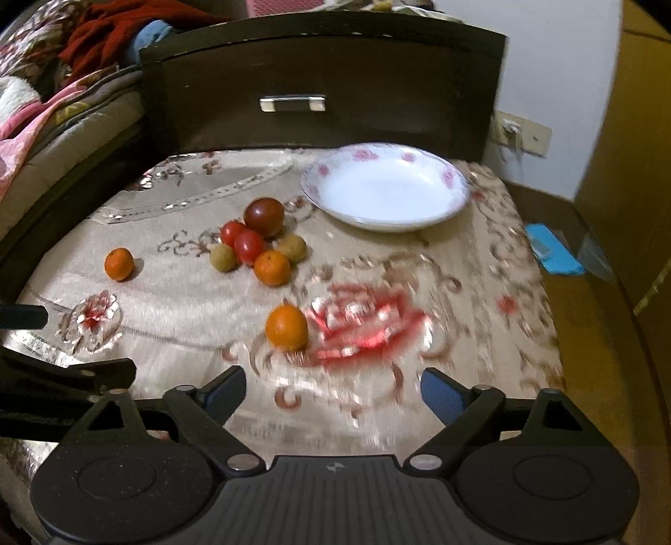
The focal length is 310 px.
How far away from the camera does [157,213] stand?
35.5cm

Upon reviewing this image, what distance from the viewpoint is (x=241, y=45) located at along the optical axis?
312mm

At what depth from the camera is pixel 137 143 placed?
0.426 metres

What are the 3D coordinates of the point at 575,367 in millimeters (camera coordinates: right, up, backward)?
(492, -150, -492)

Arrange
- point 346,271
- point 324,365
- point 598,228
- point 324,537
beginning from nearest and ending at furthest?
1. point 324,537
2. point 324,365
3. point 346,271
4. point 598,228

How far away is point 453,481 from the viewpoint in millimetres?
50

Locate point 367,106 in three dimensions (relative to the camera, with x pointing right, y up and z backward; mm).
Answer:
(40, 256, -365)

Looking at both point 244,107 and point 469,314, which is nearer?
point 469,314

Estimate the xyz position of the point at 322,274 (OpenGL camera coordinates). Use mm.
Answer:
(-13, 18, -275)

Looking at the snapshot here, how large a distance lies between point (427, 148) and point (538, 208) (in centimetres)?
61.7

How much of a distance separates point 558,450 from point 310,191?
12.24 inches

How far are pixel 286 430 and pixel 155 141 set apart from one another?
0.541m

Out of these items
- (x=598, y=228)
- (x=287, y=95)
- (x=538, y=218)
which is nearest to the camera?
(x=287, y=95)

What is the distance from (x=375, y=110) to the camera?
367 mm

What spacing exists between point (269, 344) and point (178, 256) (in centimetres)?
15.8

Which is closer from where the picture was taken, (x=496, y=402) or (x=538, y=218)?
(x=496, y=402)

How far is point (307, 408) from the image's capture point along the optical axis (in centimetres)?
19.6

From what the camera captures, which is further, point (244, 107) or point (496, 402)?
point (244, 107)

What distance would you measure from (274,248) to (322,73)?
262 mm

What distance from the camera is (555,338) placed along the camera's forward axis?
8.45 inches

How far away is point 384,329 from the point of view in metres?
0.233

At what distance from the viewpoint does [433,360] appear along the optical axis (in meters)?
0.213

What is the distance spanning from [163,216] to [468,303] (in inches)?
14.43
